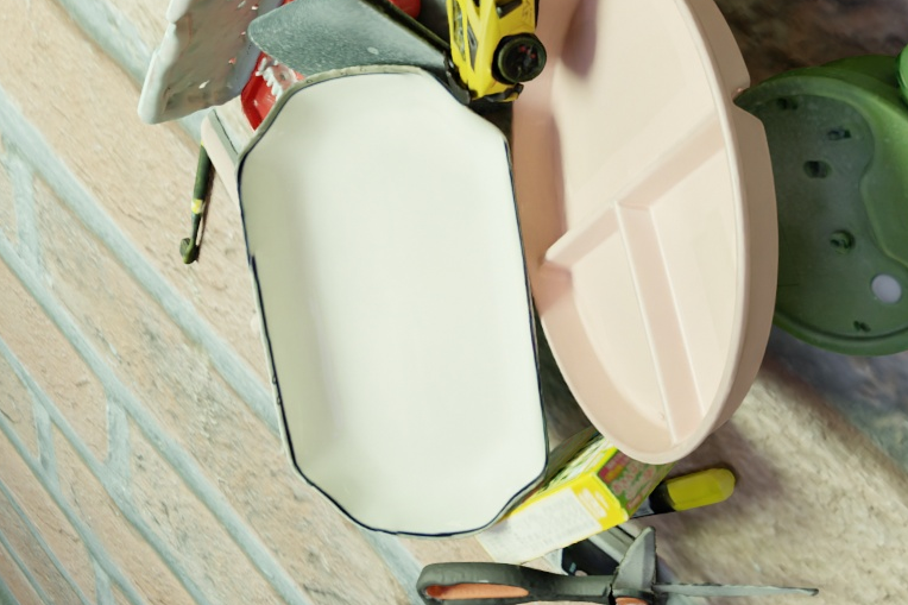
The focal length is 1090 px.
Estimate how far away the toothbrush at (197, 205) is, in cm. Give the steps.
Edge pixels: (207, 152), (185, 264)
Physical size parallel to the image plane ≈ 9.3 cm
Size in pixels = √((207 - 185)² + (264 - 152)²) = 114 px
Distance = focal length · physical size / size in pixels = 1090 · 9.3 / 114 = 88.9 cm
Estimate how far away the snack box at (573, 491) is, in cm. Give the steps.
Edge pixels: (477, 539), (670, 465)
Physical size parallel to the image plane ≈ 11.4 cm
Size in pixels = √((670 - 477)² + (539 - 465)²) = 207 px
Distance = focal length · physical size / size in pixels = 1090 · 11.4 / 207 = 60.0 cm
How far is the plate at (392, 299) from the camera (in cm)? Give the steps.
Edge pixels: (362, 66), (434, 536)
Physical size parallel to the image plane ≈ 26.2 cm
Size in pixels = √((434 - 362)² + (536 - 66)²) = 475 px
Distance = focal length · physical size / size in pixels = 1090 · 26.2 / 475 = 60.1 cm
